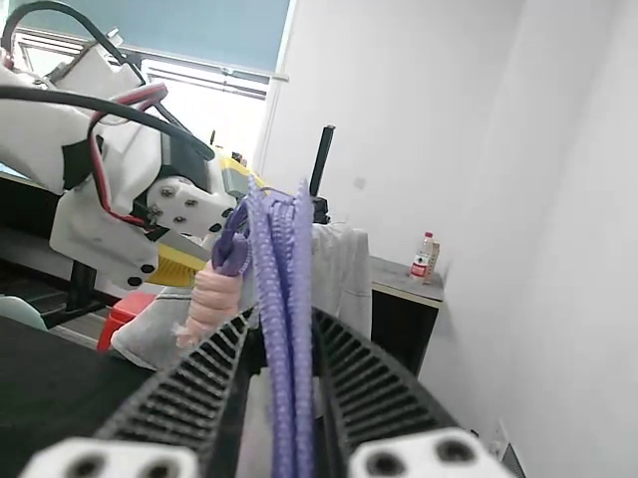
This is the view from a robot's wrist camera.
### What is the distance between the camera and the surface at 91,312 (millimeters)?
Around 2218 mm

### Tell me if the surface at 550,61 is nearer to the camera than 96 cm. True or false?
False

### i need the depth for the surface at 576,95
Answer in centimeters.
Around 131.2 cm

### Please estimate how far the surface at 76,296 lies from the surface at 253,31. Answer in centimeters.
Around 157.1 cm

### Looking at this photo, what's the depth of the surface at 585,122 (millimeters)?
Around 1224 mm

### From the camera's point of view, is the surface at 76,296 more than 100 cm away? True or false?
True

